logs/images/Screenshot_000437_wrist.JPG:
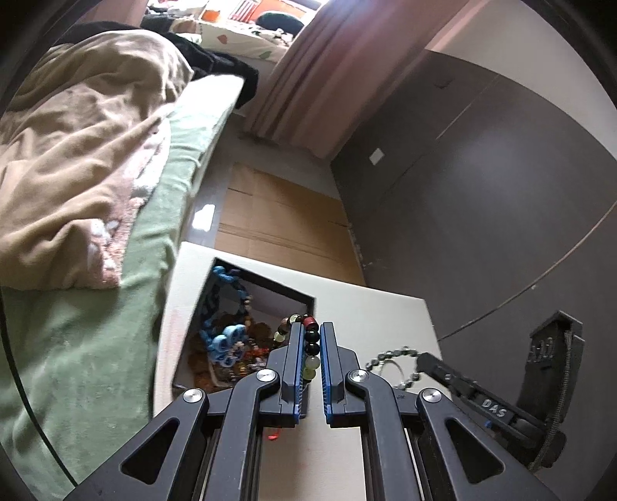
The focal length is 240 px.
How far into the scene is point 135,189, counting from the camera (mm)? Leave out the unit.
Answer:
227
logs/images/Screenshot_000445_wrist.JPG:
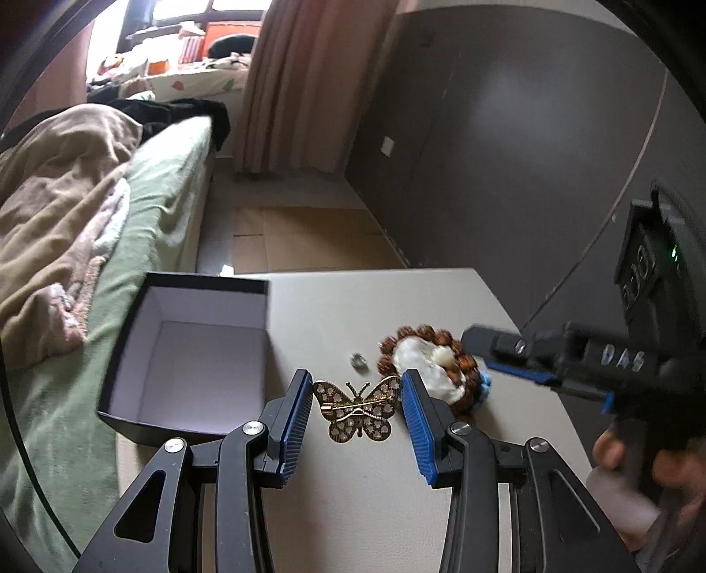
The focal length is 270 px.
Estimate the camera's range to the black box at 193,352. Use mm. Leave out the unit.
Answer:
189
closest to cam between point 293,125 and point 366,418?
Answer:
point 366,418
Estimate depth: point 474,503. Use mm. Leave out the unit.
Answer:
51
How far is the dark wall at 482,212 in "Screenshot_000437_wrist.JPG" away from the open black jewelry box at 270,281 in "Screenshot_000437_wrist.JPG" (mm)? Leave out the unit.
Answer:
785
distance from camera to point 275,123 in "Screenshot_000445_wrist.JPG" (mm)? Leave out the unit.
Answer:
1122
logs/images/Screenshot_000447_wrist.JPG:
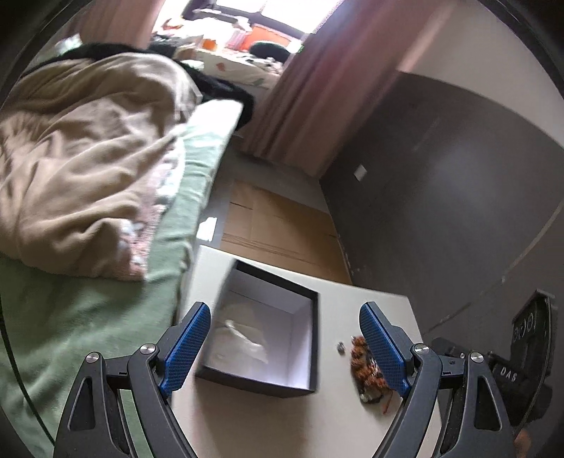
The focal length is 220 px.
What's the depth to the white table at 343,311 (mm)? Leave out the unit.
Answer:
319
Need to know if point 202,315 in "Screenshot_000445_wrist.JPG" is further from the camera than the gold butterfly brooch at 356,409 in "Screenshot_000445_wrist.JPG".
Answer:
Yes
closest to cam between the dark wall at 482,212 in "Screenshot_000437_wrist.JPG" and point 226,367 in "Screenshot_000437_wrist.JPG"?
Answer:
point 226,367 in "Screenshot_000437_wrist.JPG"
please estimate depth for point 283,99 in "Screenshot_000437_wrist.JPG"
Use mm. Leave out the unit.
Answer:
1112
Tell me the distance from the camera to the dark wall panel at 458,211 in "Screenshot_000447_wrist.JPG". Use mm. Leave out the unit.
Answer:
623
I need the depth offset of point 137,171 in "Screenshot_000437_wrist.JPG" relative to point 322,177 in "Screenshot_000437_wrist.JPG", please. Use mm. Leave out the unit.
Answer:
-1242
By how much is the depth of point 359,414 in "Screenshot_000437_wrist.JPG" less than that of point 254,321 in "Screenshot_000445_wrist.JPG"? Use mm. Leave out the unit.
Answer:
150
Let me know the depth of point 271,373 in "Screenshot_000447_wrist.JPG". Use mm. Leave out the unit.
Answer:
205
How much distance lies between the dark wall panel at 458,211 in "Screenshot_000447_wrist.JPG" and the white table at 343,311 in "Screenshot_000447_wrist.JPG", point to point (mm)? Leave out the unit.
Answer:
690
